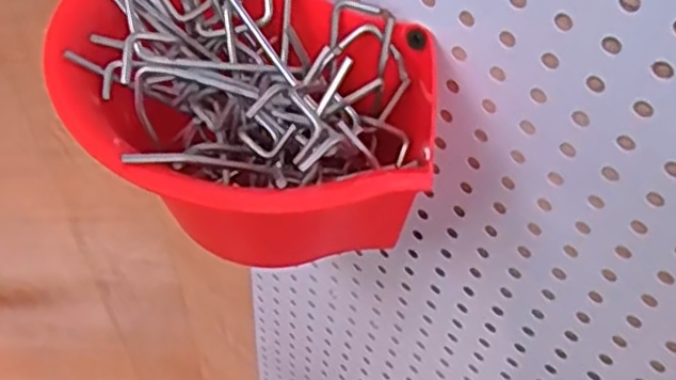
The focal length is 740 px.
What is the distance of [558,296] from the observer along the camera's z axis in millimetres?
320

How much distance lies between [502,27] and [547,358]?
17.0 centimetres

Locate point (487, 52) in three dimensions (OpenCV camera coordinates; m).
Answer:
(0.052, -0.048, 0.263)

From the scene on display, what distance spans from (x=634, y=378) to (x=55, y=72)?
260 millimetres

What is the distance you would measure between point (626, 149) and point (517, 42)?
5.0 centimetres

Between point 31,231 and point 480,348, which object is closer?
point 480,348

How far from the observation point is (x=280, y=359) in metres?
0.60

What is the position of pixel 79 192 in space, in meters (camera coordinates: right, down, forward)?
(-0.204, 0.002, 0.573)

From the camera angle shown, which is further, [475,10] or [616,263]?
[616,263]

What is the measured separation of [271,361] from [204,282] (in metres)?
0.09

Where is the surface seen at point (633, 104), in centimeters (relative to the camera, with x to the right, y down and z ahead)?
(9.0, -2.6, 23.6)

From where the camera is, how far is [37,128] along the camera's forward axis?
52.0cm

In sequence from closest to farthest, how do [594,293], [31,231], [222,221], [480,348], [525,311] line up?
[222,221]
[594,293]
[525,311]
[480,348]
[31,231]

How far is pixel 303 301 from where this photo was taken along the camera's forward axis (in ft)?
1.65

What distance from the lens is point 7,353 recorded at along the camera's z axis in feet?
2.63

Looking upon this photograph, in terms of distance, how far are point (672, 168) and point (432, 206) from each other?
0.381 ft

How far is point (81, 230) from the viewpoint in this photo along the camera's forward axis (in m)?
0.61

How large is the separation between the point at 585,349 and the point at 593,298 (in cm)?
3.4

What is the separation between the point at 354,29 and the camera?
278 mm

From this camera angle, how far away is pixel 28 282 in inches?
26.63

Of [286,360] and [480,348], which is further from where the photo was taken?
[286,360]

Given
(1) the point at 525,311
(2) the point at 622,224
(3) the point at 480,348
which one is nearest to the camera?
(2) the point at 622,224

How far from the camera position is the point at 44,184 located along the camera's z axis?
0.57 m
